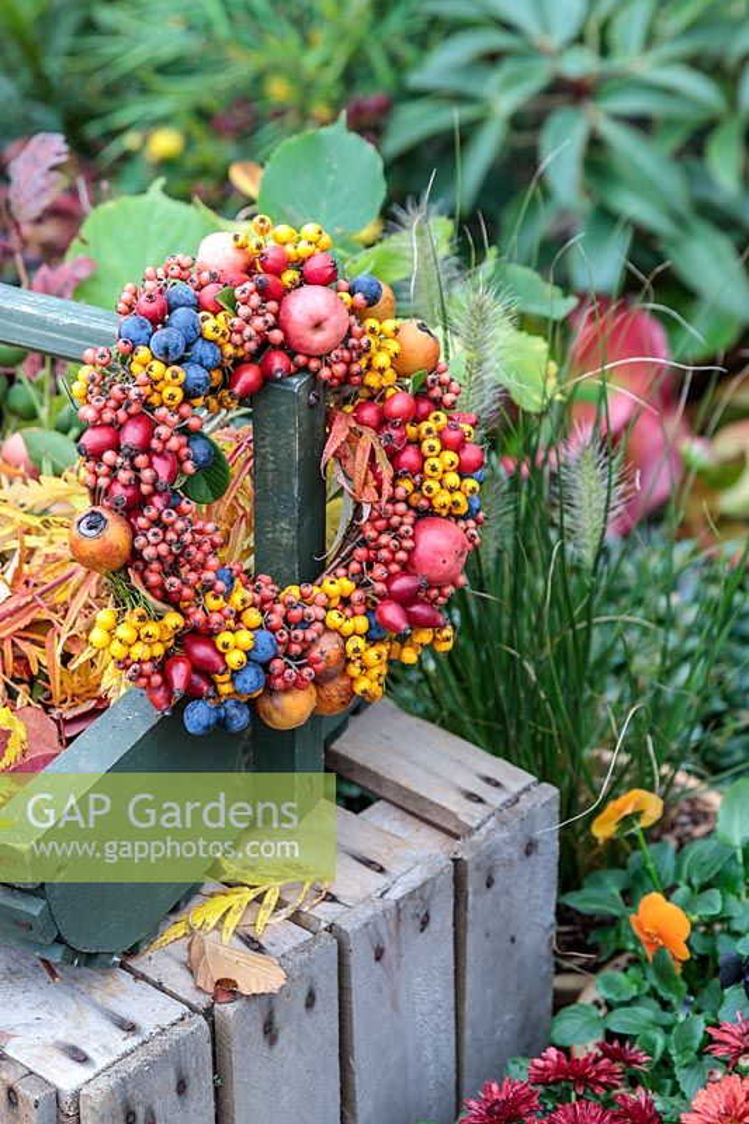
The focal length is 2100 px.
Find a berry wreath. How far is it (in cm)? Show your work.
Pixel: (189, 468)
Edge pixels: (260, 215), (277, 725)
Span in the image = sqrt((277 - 260)^2 + (725 - 215)^2) = 510 px
Actual span ≈ 24.5 cm
Distance = focal length * actual span / span in the image = 2100 * 24.5 / 510 = 100.9 cm
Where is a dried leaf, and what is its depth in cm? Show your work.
Pixel: (232, 968)
Edge pixels: (187, 956), (284, 982)
Span in the image = sqrt((284 - 187)^2 + (982 - 956)^2) = 100 px
Actual span ≈ 5.0 cm
Distance = focal length * actual span / span in the image = 2100 * 5.0 / 100 = 105.0 cm
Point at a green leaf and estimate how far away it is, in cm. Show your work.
Pixel: (137, 239)
Edge pixels: (76, 288), (205, 207)
Span in the image = sqrt((205 - 76)^2 + (288 - 207)^2) = 152 px
Actual span ≈ 9.7 cm
Distance = focal length * actual span / span in the image = 2100 * 9.7 / 152 = 134.0 cm
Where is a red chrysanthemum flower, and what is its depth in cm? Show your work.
Pixel: (575, 1071)
Edge pixels: (529, 1065), (621, 1076)
Span in the image = sqrt((621 - 529)^2 + (1076 - 1065)^2) = 93 px
Actual span ≈ 4.8 cm
Distance = focal length * actual span / span in the image = 2100 * 4.8 / 93 = 108.4 cm
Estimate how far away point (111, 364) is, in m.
0.976
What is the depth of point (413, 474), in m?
1.043
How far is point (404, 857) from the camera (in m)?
1.152
